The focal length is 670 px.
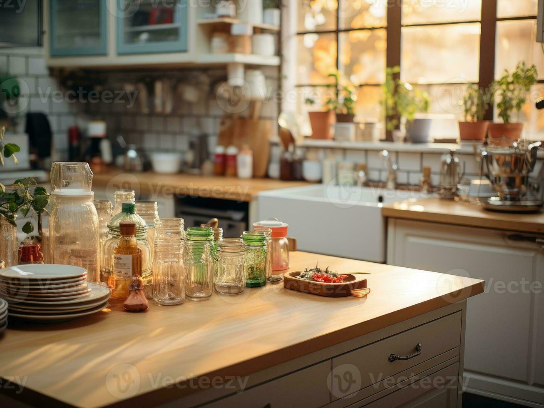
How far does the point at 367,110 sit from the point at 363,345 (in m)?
2.70

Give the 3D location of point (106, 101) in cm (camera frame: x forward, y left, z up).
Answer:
(507, 126, 78)

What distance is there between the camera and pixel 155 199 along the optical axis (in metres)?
3.98

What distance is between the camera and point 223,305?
161 cm

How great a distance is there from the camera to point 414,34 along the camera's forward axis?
12.6ft

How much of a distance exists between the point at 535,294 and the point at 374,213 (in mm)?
783

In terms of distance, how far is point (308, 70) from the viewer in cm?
429

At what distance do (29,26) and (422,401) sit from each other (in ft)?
11.0

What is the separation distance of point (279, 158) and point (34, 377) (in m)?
3.25

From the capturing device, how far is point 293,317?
1521 mm

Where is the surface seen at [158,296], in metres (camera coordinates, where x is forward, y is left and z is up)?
(1.62, 0.28, -0.22)

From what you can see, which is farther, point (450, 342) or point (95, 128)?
point (95, 128)

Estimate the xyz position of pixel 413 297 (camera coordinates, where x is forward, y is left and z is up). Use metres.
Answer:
(1.72, -0.36, -0.24)

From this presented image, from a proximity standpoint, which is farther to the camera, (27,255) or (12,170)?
(12,170)

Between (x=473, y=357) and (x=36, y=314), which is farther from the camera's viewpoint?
(x=473, y=357)

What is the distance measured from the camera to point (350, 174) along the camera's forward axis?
3.91 m

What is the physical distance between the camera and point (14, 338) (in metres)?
1.35

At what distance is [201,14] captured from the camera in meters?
4.04

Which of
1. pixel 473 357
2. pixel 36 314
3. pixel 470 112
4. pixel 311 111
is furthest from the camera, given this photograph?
pixel 311 111

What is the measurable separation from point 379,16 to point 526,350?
211 cm

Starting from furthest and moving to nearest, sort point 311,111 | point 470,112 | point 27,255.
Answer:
point 311,111, point 470,112, point 27,255

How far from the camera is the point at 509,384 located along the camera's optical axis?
286cm

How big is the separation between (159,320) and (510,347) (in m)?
1.89
